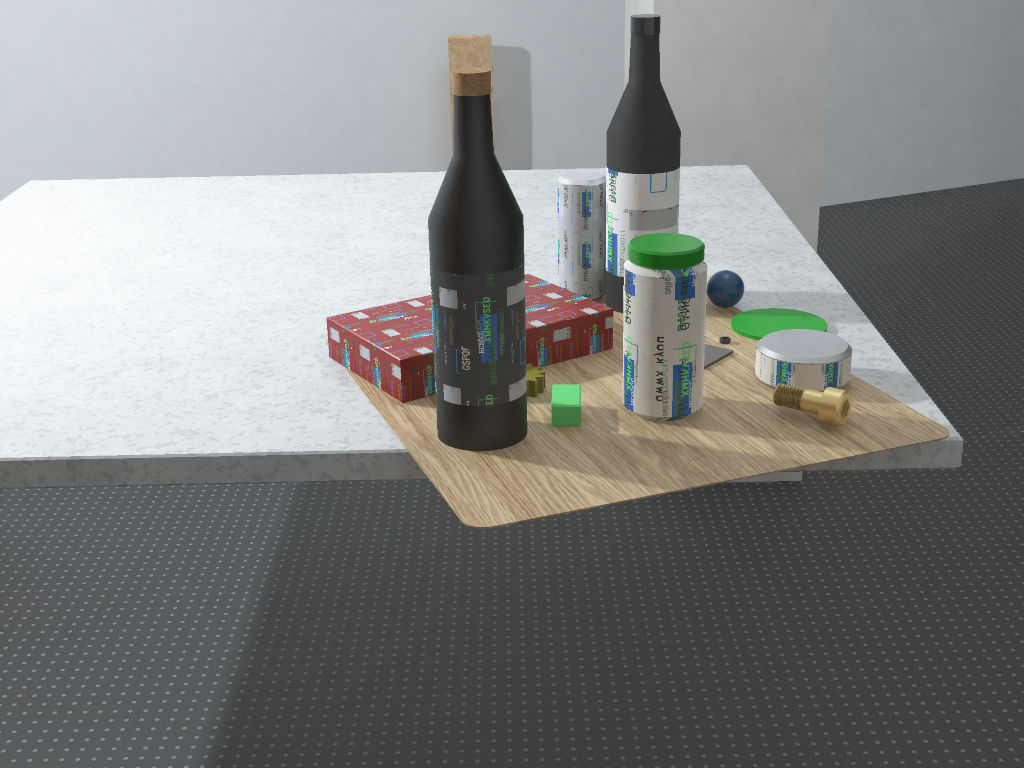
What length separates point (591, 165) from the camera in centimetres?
419.9

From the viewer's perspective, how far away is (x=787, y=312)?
54.86 inches

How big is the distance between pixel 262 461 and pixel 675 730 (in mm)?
987

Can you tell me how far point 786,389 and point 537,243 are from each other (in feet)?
1.97

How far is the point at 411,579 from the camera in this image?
2293 millimetres

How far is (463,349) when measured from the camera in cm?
106.4

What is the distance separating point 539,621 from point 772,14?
3.599 feet

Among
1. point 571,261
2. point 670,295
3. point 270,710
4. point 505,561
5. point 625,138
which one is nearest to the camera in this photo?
point 670,295

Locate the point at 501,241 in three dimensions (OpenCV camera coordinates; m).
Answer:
(-0.008, -0.110, 1.036)

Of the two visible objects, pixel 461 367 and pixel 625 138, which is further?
pixel 625 138

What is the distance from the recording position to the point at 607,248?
4.630 feet

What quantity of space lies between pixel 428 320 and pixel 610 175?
10.14 inches

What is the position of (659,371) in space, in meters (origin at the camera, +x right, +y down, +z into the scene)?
(0.124, -0.010, 1.123)

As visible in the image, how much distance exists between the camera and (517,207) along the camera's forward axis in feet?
3.45

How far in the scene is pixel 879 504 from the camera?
8.261 feet

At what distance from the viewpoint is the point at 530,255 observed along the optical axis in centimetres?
163.0

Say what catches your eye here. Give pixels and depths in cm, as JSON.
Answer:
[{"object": "bolt", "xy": [816, 402], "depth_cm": 112.6}, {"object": "coaster", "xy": [774, 321], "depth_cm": 136.8}]

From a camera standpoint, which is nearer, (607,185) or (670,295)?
(670,295)
